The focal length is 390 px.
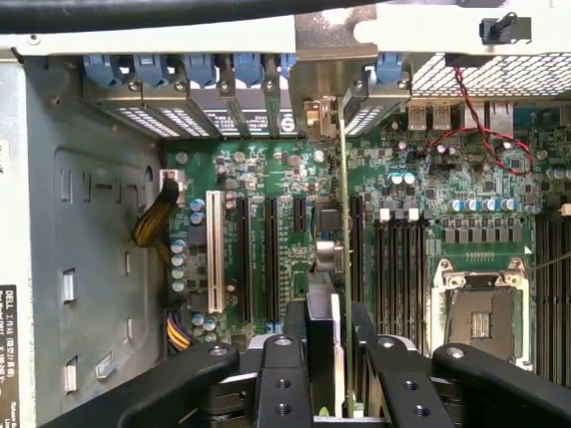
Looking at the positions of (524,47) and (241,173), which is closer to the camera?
(524,47)

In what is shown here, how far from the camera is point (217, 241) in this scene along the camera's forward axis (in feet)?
0.904

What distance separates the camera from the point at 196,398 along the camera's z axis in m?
0.095

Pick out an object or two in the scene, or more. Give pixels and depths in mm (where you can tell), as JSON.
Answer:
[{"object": "gpu", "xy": [342, 226]}, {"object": "empty processor socket", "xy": [485, 313], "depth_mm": 292}, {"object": "black cable", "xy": [176, 8]}]

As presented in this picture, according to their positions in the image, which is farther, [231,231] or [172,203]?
[231,231]

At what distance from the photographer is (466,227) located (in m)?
0.290

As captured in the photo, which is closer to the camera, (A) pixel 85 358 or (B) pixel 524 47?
(B) pixel 524 47

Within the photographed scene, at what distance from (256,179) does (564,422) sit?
0.236m

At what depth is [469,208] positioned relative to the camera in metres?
0.284

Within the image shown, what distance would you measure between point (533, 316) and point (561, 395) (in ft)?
0.832

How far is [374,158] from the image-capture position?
28.9cm

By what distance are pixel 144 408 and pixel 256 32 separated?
119 mm

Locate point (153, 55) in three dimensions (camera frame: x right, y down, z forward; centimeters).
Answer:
(-5.4, -6.5, 16.1)

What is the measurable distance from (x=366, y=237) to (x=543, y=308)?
146 millimetres

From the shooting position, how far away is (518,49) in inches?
5.51

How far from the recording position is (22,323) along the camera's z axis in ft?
0.462

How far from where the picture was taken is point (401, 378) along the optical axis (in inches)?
3.50

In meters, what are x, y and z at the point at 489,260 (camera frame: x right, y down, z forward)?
(0.154, 0.035, 0.291)
